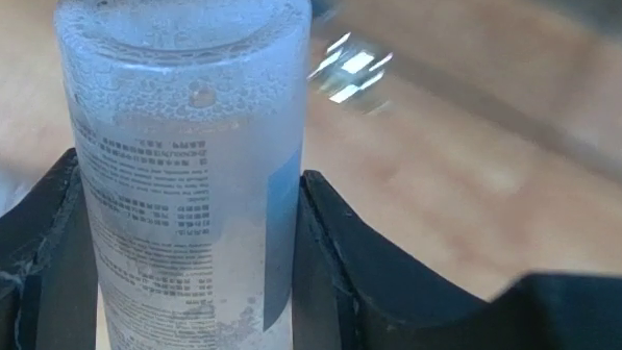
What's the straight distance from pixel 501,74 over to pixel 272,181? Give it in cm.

30.6

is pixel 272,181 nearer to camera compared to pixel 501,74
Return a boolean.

True

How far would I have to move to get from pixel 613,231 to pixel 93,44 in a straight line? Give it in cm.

38.4

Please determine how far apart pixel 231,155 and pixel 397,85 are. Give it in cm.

28.7

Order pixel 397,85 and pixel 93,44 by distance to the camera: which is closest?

pixel 93,44

